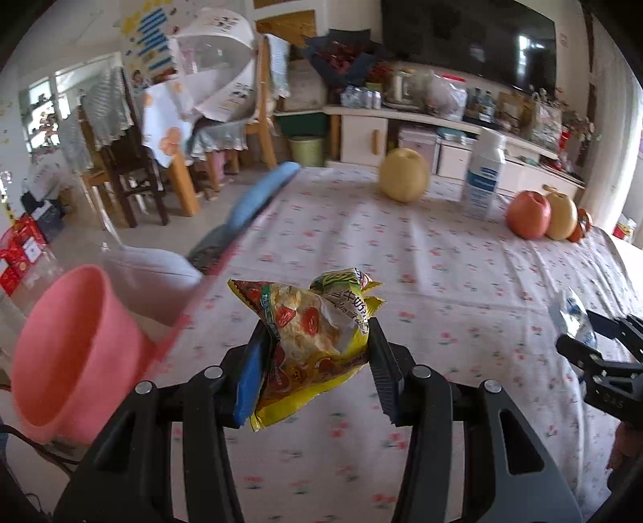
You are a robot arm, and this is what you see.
Operator: How far off is the crumpled yellow snack wrapper from whoever took this picture? Use cm.
Robot: Relative to the camera, the crumpled yellow snack wrapper sits at a depth of 9.8 centimetres.
Operator: what is distance of pixel (423, 230) to the camera
Use cm.
Robot: The camera sees pixel (423, 230) at a depth of 29.1 centimetres.
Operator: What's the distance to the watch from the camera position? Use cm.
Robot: I can't find the watch in this picture.
Operator: Distance between pixel (441, 175) and the cherry-print tablecloth near (442, 282) please
Use cm.
Robot: Pixel (441, 175) and the cherry-print tablecloth near (442, 282) are 120.1 centimetres apart.
Operator: Which is the far one, pixel (306, 93) or pixel (396, 315)?
Robot: Comparing how far pixel (306, 93) and pixel (396, 315) are from the camera, the farther is pixel (306, 93).
